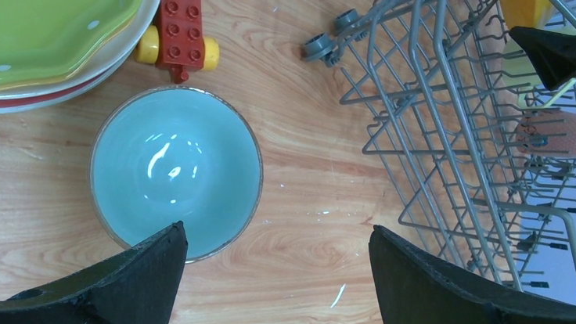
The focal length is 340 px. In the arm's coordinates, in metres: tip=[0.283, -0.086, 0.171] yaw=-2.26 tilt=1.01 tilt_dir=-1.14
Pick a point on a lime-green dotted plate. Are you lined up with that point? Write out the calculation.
Lime-green dotted plate: at (17, 42)
Going straight down, the gripper lands at: (179, 208)
Error right in the picture ≈ -0.096 m
Error up in the picture ≈ 0.090 m
Picture right, in the arm's axes = (cos(yaw), sin(yaw)) = (cos(-2.26), sin(-2.26)) = (-0.636, -0.772)
Picture up, in the arm's axes = (-sin(yaw), cos(yaw)) = (0.772, -0.636)
Move = error right × picture right + error up × picture up = -0.096 × (-0.636, -0.772) + 0.090 × (0.772, -0.636) = (0.131, 0.017) m
New position = tip + move = (0.283, -0.086) + (0.131, 0.017) = (0.414, -0.069) m
Distance to move = √(0.131² + 0.017²) = 0.132 m
Lined up (within 0.02 m)? 0.132 ≥ 0.02, so no
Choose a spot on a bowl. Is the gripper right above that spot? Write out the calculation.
Bowl: at (176, 168)
Going straight down, the gripper lands at: (179, 208)
Error right in the picture ≈ -0.003 m
Error up in the picture ≈ 0.030 m
Picture right, in the arm's axes = (cos(yaw), sin(yaw)) = (cos(-2.26), sin(-2.26)) = (-0.636, -0.772)
Picture up, in the arm's axes = (-sin(yaw), cos(yaw)) = (0.772, -0.636)
Move = error right × picture right + error up × picture up = -0.003 × (-0.636, -0.772) + 0.030 × (0.772, -0.636) = (0.025, -0.017) m
New position = tip + move = (0.283, -0.086) + (0.025, -0.017) = (0.308, -0.103) m
Distance to move = √(0.025² + (-0.017)²) = 0.030 m
Lined up (within 0.02 m)? 0.030 ≥ 0.02, so no
